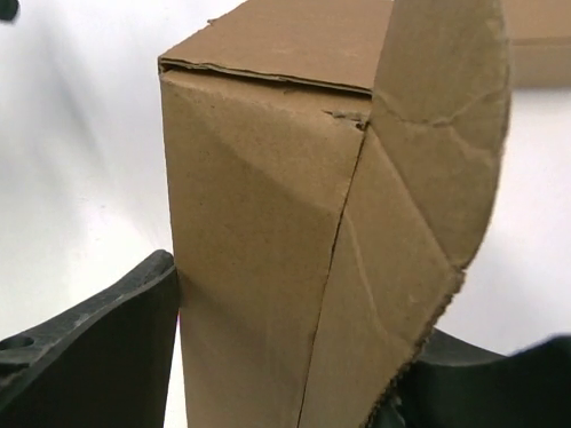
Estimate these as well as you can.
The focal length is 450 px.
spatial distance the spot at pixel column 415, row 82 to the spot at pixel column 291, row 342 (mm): 78
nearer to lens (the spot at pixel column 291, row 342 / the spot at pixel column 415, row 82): spot at pixel column 415, row 82
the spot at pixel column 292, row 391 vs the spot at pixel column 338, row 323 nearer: spot at pixel column 338, row 323
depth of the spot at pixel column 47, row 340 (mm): 73
